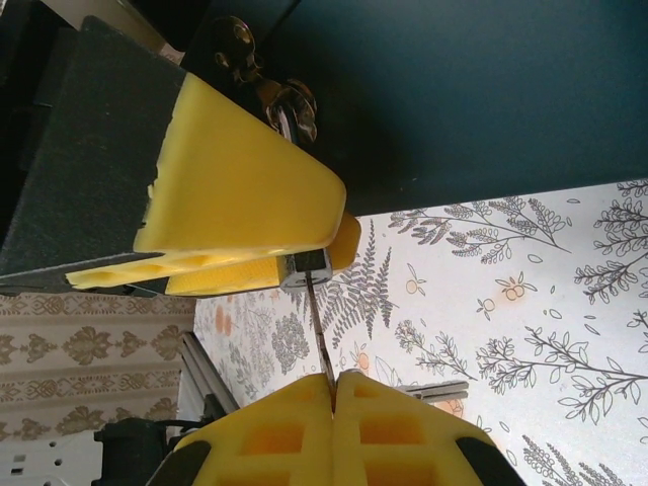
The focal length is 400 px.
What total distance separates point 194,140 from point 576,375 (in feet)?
0.511

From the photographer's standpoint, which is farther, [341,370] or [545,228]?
[341,370]

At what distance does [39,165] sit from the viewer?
7.8 cm

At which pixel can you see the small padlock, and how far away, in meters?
[306,268], 0.091 meters

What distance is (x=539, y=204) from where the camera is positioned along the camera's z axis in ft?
0.542

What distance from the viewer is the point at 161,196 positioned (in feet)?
0.236

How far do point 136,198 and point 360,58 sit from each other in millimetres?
52

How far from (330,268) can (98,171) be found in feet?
0.170

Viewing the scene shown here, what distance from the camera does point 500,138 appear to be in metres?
0.072

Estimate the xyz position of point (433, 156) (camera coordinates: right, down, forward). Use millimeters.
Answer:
(23, -19, 85)

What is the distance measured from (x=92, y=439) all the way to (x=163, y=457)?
73 mm

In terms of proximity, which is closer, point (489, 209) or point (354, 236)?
point (354, 236)

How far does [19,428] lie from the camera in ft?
2.084

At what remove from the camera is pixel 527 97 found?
6.3cm

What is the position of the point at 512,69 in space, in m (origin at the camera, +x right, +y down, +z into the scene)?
(0.029, -0.027, 0.062)

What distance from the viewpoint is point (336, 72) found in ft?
0.282

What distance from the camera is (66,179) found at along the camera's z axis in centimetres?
7.7

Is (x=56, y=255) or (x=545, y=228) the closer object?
(x=56, y=255)

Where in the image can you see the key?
(318,329)
